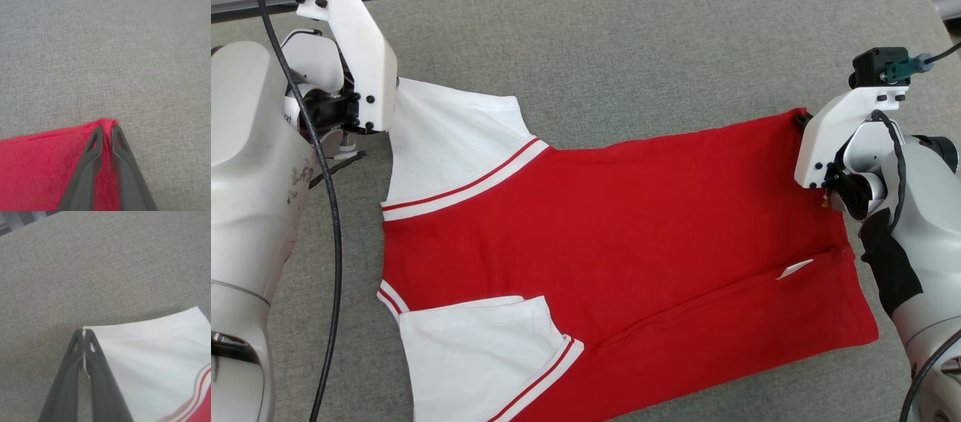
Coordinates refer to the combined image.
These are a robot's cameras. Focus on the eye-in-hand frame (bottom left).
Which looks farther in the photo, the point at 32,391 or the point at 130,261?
the point at 130,261

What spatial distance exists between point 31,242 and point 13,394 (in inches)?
5.50

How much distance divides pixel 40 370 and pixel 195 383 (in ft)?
0.478

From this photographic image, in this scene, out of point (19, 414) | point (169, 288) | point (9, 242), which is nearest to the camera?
point (19, 414)

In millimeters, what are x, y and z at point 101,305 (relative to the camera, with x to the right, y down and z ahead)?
(-4, -10, 140)

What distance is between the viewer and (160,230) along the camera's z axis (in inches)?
6.91

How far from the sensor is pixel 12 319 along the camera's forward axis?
0.116m

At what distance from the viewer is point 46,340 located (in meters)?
0.121

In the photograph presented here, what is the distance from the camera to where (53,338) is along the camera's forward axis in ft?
0.403

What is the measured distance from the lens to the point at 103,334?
134mm

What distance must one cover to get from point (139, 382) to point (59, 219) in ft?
0.585

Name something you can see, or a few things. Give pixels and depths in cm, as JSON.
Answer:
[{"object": "white sleeve", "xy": [151, 351], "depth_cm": 14.1}]

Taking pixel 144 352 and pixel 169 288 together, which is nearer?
pixel 144 352

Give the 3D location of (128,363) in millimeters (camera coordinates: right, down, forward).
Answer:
(20, 43, 133)

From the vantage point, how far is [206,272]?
184mm

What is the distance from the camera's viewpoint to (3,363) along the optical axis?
0.108m

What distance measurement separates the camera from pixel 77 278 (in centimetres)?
13.8

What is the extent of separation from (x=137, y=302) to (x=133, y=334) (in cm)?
3.3
